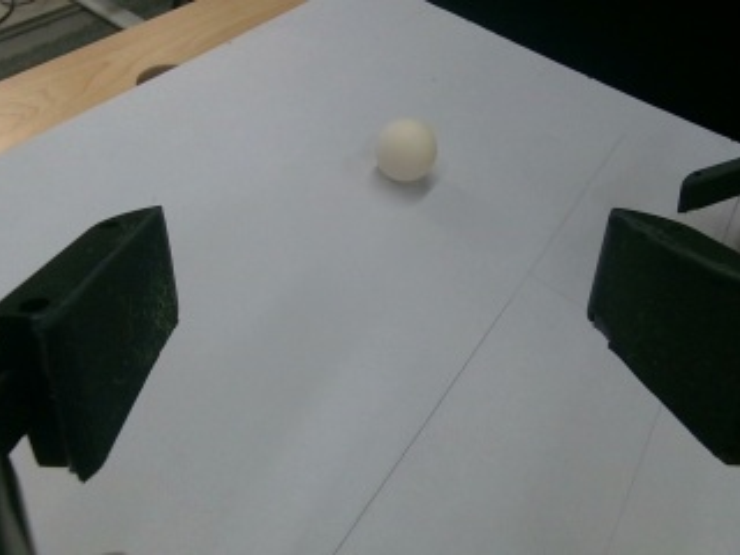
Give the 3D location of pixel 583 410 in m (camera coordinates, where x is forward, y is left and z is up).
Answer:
(0.257, -0.108, -0.067)

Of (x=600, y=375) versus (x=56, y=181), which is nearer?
(x=600, y=375)

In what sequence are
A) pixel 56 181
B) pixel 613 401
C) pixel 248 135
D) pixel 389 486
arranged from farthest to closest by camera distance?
pixel 248 135, pixel 56 181, pixel 613 401, pixel 389 486

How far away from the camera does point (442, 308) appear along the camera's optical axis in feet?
0.922

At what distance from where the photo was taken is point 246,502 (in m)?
0.205

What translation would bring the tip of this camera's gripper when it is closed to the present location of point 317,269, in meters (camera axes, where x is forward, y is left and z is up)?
(0.175, 0.030, 0.000)

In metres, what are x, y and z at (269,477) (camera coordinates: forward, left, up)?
(0.213, 0.043, -0.086)

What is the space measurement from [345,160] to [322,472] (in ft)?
0.679

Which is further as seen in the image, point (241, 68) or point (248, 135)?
point (241, 68)

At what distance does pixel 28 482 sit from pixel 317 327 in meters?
0.140

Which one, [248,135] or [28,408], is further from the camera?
[248,135]

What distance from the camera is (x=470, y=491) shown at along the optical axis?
223 mm

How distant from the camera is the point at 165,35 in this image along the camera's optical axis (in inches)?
17.49

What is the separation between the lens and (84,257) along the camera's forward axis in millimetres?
76

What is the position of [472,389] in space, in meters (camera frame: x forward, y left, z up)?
(0.254, -0.051, -0.056)

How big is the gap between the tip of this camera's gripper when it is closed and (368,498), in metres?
0.146

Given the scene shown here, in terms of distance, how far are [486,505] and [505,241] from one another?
6.34 inches

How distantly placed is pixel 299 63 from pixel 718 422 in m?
0.400

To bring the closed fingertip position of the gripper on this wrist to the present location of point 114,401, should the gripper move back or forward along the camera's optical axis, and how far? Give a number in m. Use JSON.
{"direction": "back", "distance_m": 0.032}

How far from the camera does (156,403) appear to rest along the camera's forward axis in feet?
0.733

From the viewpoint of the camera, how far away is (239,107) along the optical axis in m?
0.361

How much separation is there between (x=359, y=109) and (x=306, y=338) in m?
0.202

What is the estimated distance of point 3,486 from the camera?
0.152 feet

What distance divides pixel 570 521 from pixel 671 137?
33.7 cm

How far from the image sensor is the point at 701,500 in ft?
0.779

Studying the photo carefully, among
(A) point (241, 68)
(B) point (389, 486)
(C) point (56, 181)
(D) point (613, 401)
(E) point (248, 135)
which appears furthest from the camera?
(A) point (241, 68)

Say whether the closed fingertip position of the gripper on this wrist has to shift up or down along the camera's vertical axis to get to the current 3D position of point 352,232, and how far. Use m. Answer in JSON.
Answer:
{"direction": "up", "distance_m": 0.023}
